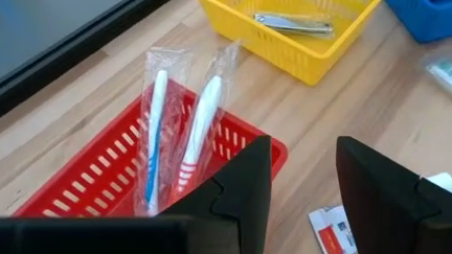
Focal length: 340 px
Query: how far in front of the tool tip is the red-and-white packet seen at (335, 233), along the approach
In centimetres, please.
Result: 8.7 cm
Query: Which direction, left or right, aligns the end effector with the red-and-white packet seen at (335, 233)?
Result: right
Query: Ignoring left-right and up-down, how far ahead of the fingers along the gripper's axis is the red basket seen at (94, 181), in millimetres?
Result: 97 mm
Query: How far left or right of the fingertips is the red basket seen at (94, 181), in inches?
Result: left 5.2 in
